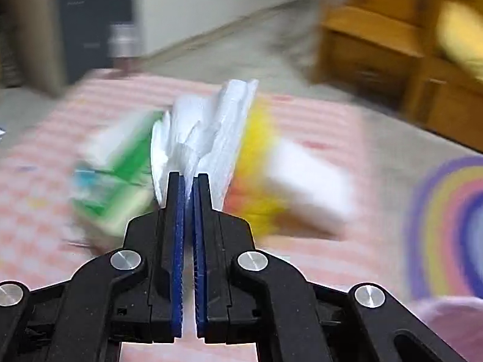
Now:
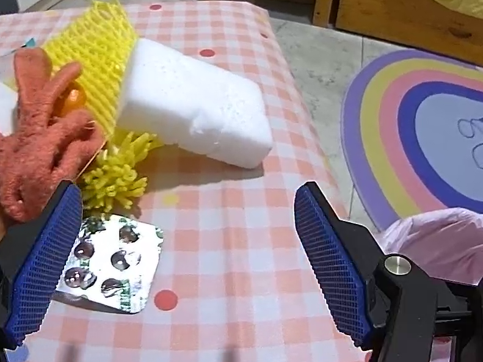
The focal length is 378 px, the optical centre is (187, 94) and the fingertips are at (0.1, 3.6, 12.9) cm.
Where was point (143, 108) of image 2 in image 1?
[276, 182]
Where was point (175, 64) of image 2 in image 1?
[299, 156]
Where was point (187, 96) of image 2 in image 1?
[300, 178]
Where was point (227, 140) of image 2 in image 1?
[321, 212]
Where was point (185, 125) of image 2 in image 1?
[298, 197]
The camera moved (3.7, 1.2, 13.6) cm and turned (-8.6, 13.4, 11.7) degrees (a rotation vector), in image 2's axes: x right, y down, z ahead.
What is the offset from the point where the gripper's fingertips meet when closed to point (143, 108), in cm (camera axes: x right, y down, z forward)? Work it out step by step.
Match in image 1: (276, 182)
Lens distortion: too large to triangulate
Estimated depth ~ 21.4 cm
Right of the camera = (x - centre x) * depth / focal length = (143 - 187) * 21.4 / 378 = -2.5 cm
Down from the camera = (y - centre y) * depth / focal length = (108 - 94) * 21.4 / 378 = 0.8 cm
From the fingertips = (right, down, depth) - fingertips = (-2.5, 0.8, 21.4) - (0.1, 3.6, 12.9) = (-2.6, -2.8, 8.5) cm
Between the fingers? no
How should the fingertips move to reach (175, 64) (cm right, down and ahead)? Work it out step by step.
Match in image 1: (299, 156)
Lens distortion: too large to triangulate
Estimated depth ~ 24.9 cm
Right of the camera = (x - centre x) * depth / focal length = (175 - 187) * 24.9 / 378 = -0.8 cm
Down from the camera = (y - centre y) * depth / focal length = (64 - 94) * 24.9 / 378 = -2.0 cm
From the fingertips = (right, down, depth) - fingertips = (-0.8, -2.0, 24.9) - (0.1, 3.6, 12.9) = (-0.9, -5.6, 12.0) cm
Between the fingers? no
